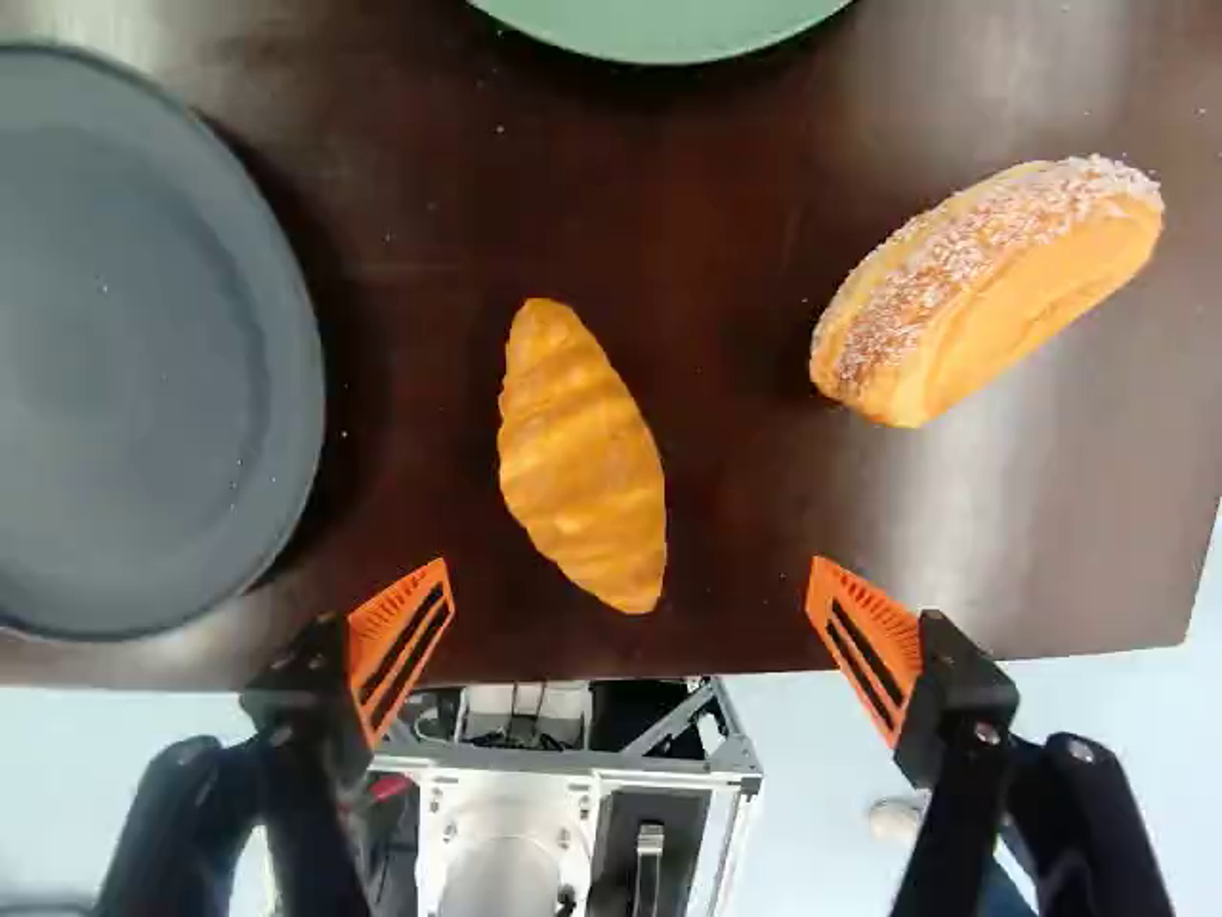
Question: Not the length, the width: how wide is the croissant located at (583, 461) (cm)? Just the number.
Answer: 6.4

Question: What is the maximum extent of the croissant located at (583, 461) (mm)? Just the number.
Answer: 118

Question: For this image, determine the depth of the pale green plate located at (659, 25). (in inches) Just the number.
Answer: 6.9

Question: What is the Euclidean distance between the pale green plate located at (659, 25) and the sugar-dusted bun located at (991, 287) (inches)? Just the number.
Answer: 6.3

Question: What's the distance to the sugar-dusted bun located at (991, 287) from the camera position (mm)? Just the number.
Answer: 156

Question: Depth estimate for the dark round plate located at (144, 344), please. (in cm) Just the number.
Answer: 19.3

